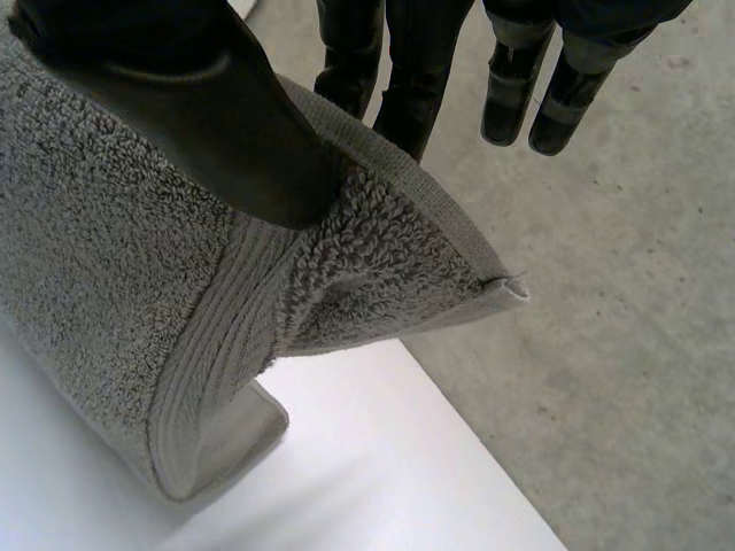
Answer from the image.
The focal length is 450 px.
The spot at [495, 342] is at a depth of 70.5 centimetres.
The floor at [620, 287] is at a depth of 62.6 centimetres.
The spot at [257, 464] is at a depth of 40.6 centimetres.
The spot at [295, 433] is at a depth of 46.1 centimetres.
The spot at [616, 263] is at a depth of 63.0 centimetres.
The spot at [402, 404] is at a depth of 63.8 centimetres.
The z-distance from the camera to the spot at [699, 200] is 58.7 centimetres.
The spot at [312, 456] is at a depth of 45.7 centimetres.
